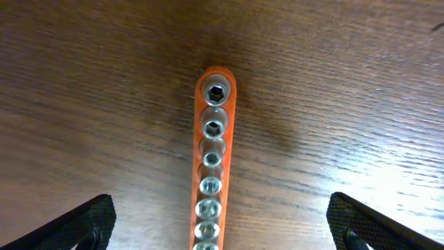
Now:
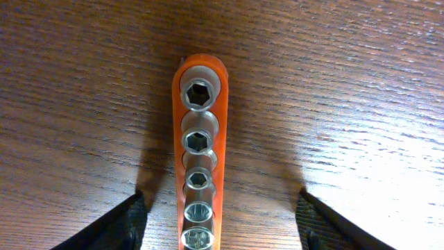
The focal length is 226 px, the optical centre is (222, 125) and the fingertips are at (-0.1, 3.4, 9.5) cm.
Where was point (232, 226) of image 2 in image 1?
[234, 208]
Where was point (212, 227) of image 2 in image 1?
[220, 200]
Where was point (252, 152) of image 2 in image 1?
[252, 144]
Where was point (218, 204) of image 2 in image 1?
[225, 183]
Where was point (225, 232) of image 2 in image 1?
[228, 213]
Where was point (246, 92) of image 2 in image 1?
[249, 95]
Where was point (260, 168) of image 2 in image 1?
[259, 157]
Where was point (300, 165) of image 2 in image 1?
[292, 156]
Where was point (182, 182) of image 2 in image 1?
[196, 164]
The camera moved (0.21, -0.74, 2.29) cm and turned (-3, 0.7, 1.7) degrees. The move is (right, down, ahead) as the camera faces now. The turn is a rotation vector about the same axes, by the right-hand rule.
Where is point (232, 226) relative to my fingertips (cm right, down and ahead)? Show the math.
Match in image 1: (234, 208)
Lens distortion: small
With the camera's turn undone = (234, 208) rotated by (3, -0.7, -1.7) degrees = (233, 194)
Parallax in y = 194 - 226 = -32 px
Pixels from centre = 194 - 125 = 69 px
Depth = (focal length * move down - pixels from centre * move ahead) / parallax = (226 * (-0.74) - 69 * 2.29) / (-32) = (-167.24 - 158.01) / (-32) = -325.25 / (-32) = 10.2 cm
Right of the camera = (x - centre x) * depth / focal length = (232 - 222) * 10.2 / 226 = 0.5 cm
Down from the camera = (y - centre y) * depth / focal length = (226 - 125) * 10.2 / 226 = 4.6 cm
Offset = (right, down, depth) - fingertips = (0.5, 4.6, 10.2) - (-0.1, 3.4, 9.5) = (0.6, 1.2, 0.7) cm
Between the fingers? maybe
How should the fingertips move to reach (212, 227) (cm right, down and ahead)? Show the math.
Match in image 1: (220, 200)
Lens distortion: small
With the camera's turn undone = (220, 200) rotated by (3, -0.7, -1.7) degrees = (219, 187)
Parallax in y = 187 - 227 = -40 px
Pixels from centre = 187 - 125 = 62 px
Depth = (focal length * move down - pixels from centre * move ahead) / parallax = (226 * (-0.74) - 62 * 2.29) / (-40) = (-167.24 - 141.98) / (-40) = -309.22 / (-40) = 7.7 cm
Right of the camera = (x - centre x) * depth / focal length = (212 - 222) * 7.7 / 226 = -0.3 cm
Down from the camera = (y - centre y) * depth / focal length = (227 - 125) * 7.7 / 226 = 3.5 cm
Offset = (right, down, depth) - fingertips = (-0.3, 3.5, 7.7) - (-0.1, 3.4, 9.5) = (-0.2, 0.1, -1.8) cm
Between the fingers? yes
